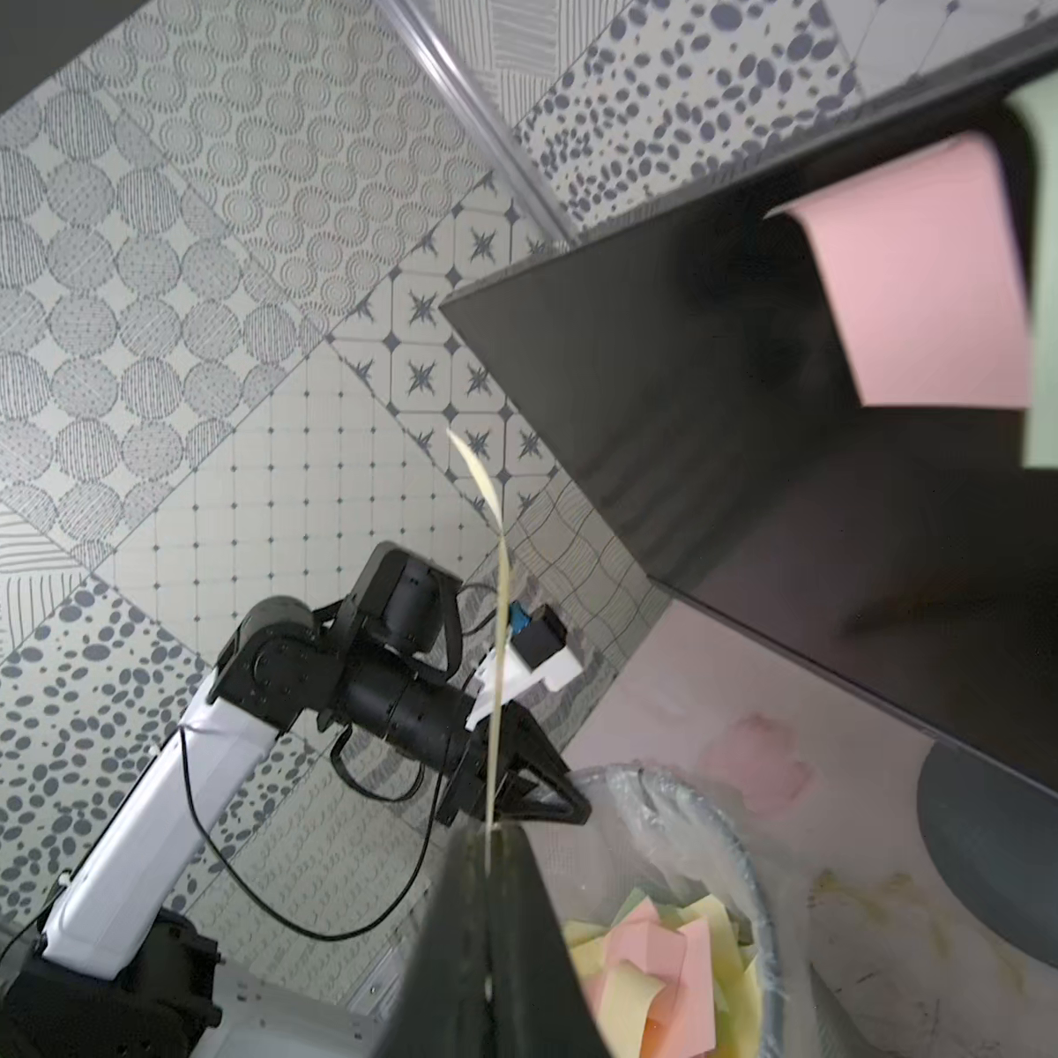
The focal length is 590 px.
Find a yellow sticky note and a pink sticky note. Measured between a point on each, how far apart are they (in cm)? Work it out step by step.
Yellow sticky note: at (709, 909), depth ≈ 39.9 cm
Pink sticky note: at (908, 229), depth ≈ 15.0 cm
Offset in the image plane ≈ 31.7 cm
Depth offset = 39.9 - 15.0 = 24.9 cm
Straight-line distance = sqrt(offset in the image plane^2 + depth offset^2) = sqrt(31.7^2 + 24.9^2) = 40.3 cm
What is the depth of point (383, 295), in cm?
74.6
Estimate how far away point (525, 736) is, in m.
0.435
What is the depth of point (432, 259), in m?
0.768
